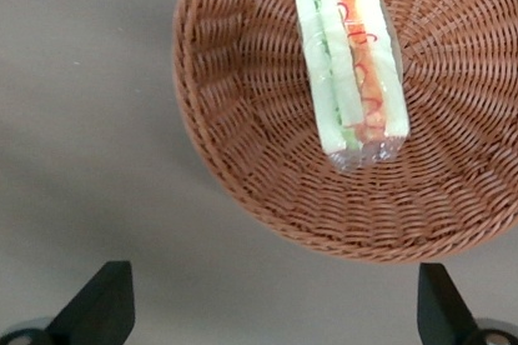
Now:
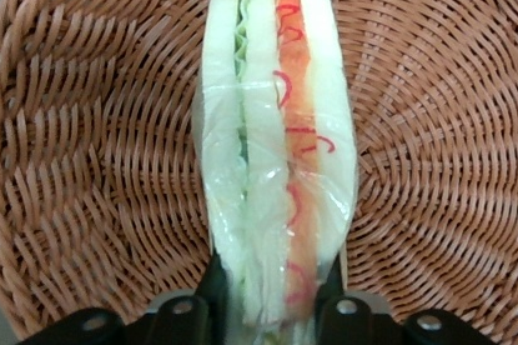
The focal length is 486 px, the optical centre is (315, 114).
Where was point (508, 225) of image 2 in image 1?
[512, 80]
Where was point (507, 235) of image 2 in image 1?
[512, 87]
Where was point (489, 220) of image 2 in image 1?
[498, 78]
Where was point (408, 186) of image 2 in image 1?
[438, 63]
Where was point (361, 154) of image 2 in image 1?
[404, 47]
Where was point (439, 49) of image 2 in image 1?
out of view
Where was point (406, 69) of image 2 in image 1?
out of view
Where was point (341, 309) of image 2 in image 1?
on the gripper
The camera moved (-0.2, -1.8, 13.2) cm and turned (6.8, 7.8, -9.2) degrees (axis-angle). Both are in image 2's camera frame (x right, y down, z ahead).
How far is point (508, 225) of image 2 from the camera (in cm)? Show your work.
Match in image 1: (512, 80)
Lens distortion: small
Corrected for the turn = (512, 80) rotated by (-6.8, -7.8, 9.2) degrees = (437, 163)
Disparity in x = 437 - 508 = -71 px
Pixels from centre = 437 - 315 = 122 px
Depth = (focal length * move right - pixels from centre * move ahead) / disparity = (486 * (-0.2) - 122 * 13.2) / (-71) = (-97.2 - 1610.4) / (-71) = -1707.6 / (-71) = 24.1 cm
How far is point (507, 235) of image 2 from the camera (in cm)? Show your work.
Match in image 1: (512, 87)
Lens distortion: small
Corrected for the turn = (512, 87) rotated by (-6.8, -7.8, 9.2) degrees = (437, 170)
Disparity in x = 437 - 507 = -70 px
Pixels from centre = 437 - 315 = 122 px
Depth = (focal length * move right - pixels from centre * move ahead) / disparity = (486 * (-0.2) - 122 * 13.2) / (-70) = (-97.2 - 1610.4) / (-70) = -1707.6 / (-70) = 24.4 cm
